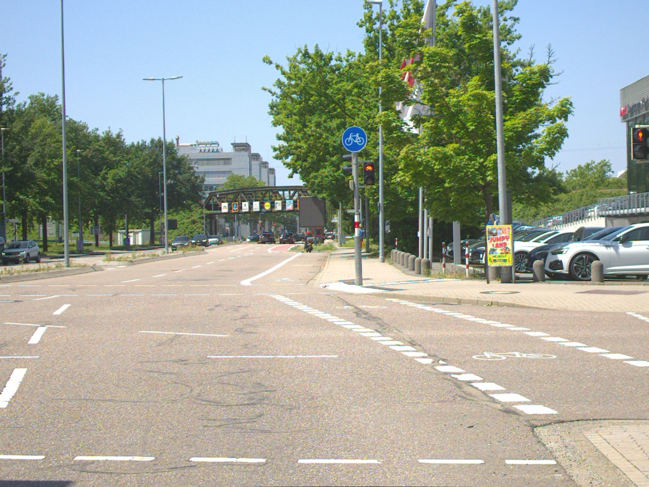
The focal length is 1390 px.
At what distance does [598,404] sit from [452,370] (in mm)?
2588

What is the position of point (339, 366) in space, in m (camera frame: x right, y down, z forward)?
(0.15, 1.23, 14.06)

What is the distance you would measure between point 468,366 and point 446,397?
94.8 inches

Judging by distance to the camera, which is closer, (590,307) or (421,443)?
(421,443)

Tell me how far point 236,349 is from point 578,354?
12.7ft

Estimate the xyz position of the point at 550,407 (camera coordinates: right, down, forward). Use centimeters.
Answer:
(180, 129, 1104)

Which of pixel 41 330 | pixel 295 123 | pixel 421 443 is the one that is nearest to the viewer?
pixel 421 443

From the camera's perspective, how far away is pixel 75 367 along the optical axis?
555 inches

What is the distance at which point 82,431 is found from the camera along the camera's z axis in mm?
9863

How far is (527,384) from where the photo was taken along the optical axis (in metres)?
12.5

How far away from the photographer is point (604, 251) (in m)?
32.3

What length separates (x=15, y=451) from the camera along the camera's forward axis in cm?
911

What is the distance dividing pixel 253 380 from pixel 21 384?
2092mm

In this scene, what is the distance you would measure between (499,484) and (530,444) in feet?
4.30

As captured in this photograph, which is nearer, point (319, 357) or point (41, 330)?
point (319, 357)

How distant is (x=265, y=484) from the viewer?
7986mm

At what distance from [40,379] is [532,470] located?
6134mm

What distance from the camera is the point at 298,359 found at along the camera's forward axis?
14.8 meters

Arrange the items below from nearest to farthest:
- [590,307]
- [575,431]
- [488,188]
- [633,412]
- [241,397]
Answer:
[575,431], [633,412], [241,397], [590,307], [488,188]

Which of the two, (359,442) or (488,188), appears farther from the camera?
(488,188)

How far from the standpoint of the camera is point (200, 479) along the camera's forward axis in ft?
26.3

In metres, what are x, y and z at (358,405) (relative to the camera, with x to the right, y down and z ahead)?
(0.27, 1.30, 11.28)

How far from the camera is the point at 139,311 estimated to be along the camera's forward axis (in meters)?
23.6
